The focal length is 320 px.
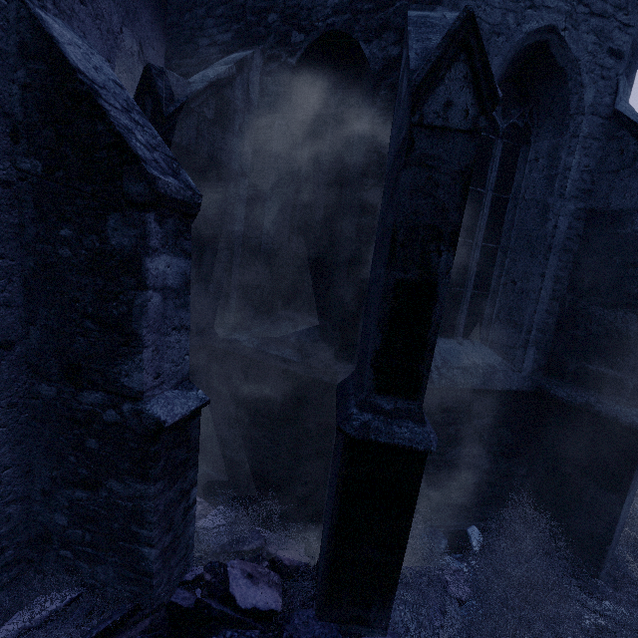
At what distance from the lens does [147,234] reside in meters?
2.41

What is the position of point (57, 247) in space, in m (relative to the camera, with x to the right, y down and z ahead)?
(-2.02, -0.55, 2.46)

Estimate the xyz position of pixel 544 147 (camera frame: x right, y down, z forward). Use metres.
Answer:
(2.84, -2.16, 4.01)

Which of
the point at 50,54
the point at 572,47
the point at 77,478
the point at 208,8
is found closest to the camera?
the point at 50,54

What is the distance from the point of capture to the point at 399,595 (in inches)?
126

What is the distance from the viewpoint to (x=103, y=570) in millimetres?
2895

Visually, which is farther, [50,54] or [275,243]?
[275,243]

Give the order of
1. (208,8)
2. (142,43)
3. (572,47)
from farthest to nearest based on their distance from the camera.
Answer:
(208,8) → (142,43) → (572,47)

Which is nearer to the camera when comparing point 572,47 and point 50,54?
point 50,54

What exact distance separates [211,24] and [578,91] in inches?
193

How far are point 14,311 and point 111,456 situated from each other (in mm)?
1411

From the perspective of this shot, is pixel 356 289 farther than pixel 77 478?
Yes

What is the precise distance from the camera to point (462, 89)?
7.28ft

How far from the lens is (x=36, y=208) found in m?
2.44

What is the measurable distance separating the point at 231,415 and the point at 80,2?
4482mm

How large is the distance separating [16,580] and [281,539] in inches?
100

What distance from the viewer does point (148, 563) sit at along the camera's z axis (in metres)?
2.79

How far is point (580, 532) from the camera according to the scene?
3.92m

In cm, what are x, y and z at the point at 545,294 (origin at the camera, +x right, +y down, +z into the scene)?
(292, -31, 411)

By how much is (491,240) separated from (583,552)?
4.05 meters

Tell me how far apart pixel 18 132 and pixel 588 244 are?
19.1 feet

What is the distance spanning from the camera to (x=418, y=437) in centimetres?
248

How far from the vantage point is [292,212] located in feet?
15.1
